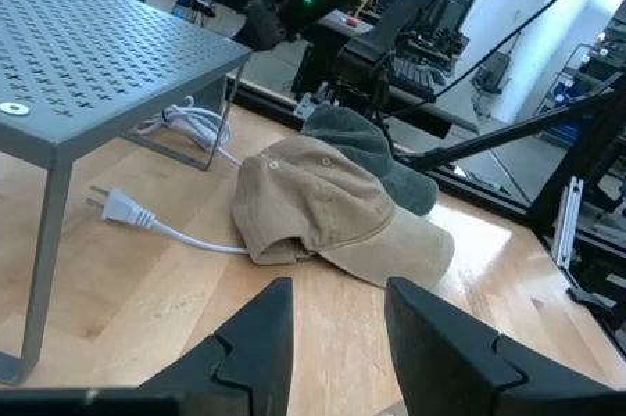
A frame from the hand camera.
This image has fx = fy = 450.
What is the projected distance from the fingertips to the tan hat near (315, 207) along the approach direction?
0.264 m.

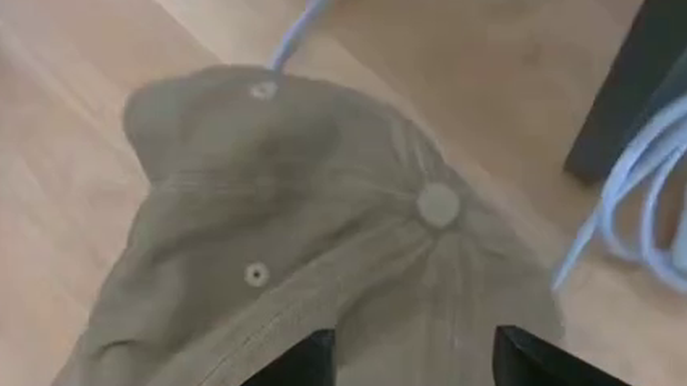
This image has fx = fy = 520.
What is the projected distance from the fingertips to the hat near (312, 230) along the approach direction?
0.068 m.

